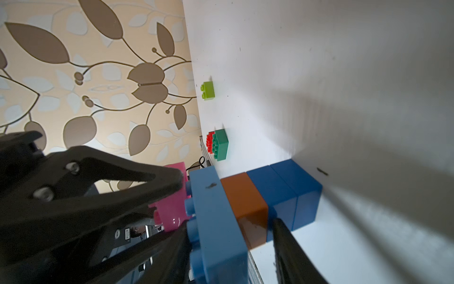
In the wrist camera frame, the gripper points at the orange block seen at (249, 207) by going up.
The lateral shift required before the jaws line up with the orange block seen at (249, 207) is 0.4 inches to the right.
